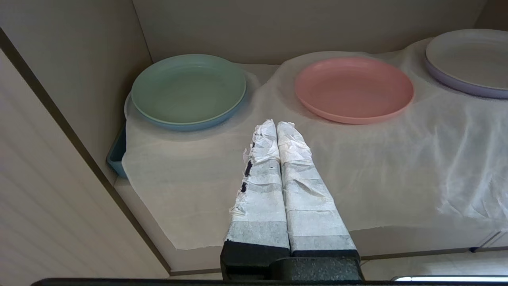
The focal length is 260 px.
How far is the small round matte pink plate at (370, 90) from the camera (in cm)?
43.8
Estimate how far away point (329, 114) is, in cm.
39.7
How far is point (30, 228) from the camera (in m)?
0.48
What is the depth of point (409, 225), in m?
0.49
